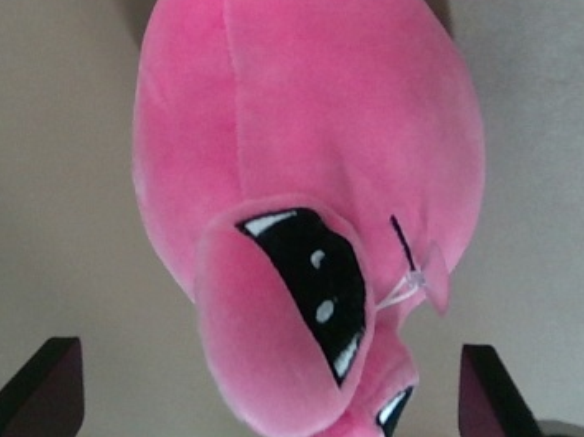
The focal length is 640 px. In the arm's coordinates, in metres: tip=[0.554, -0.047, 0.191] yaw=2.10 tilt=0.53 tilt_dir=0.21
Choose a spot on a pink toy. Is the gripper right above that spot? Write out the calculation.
Pink toy: at (309, 126)
Going straight down, the gripper lands at: (271, 382)
Error right in the picture ~ 0.000 m
Error up in the picture ~ 0.039 m
Picture right, in the arm's axes = (cos(yaw), sin(yaw)) = (cos(2.10), sin(2.10)) = (-0.505, 0.863)
Picture up, in the arm's axes = (-sin(yaw), cos(yaw)) = (-0.863, -0.505)
Move = error right * picture right + error up * picture up = 0.000 * (-0.505, 0.863) + 0.039 * (-0.863, -0.505) = (-0.034, -0.020) m
New position = tip + move = (0.554, -0.047) + (-0.034, -0.020) = (0.520, -0.067) m
Distance to move = sqrt((-0.034)**2 + (-0.020)**2) = 0.039 m
Lined up (within 0.02 m)? 0.039 >= 0.02, so no
